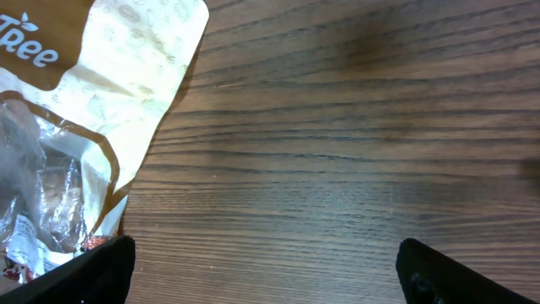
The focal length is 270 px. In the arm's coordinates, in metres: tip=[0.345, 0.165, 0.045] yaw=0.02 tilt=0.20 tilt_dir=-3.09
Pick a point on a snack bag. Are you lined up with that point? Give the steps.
Snack bag: pixel (96, 55)
Where the gripper would land: (288, 177)
Offset right in the image ~ -0.095 m
Offset up in the image ~ 0.058 m
Image right, in the arm's axes = (cos(yaw), sin(yaw)) = (cos(0.02), sin(0.02)) = (1.000, 0.020)
Image up, in the arm's axes = (-sin(yaw), cos(yaw)) = (-0.020, 1.000)
Move = offset right * image right + offset up * image up = -0.095 * (1.000, 0.020) + 0.058 * (-0.020, 1.000) = (-0.096, 0.056) m
Target = tip + move = (0.345, 0.165) + (-0.096, 0.056) = (0.249, 0.221) m
Distance to move = sqrt((-0.096)**2 + 0.056**2) = 0.111 m
Lined up (within 0.02 m)? 0.111 >= 0.02, so no
